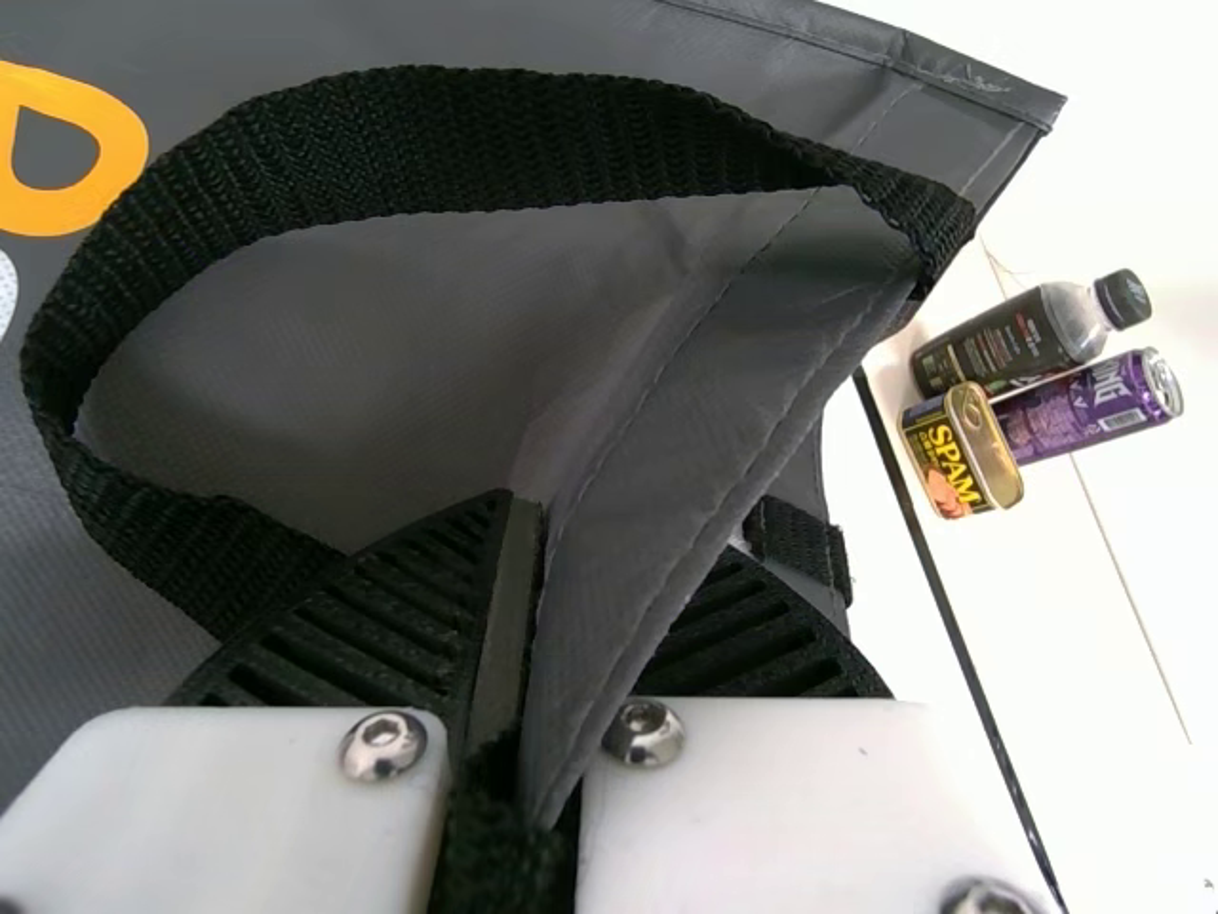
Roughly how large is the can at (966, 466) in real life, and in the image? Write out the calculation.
Physical size ≈ 9.3 cm
Endpoints: (936, 398), (986, 511)
Apparent size = √((986 - 936)² + (511 - 398)²) = 124 px
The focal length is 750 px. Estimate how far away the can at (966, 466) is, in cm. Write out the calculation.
Depth = focal length · physical size / apparent size = 750 · 9.3 / 124 = 56.3 cm
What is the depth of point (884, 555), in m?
0.53
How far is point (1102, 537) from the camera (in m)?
0.73
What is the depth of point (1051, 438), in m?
0.57
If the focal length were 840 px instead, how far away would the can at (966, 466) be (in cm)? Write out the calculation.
Depth = focal length · physical size / apparent size = 840 · 9.3 / 124 = 63.0 cm
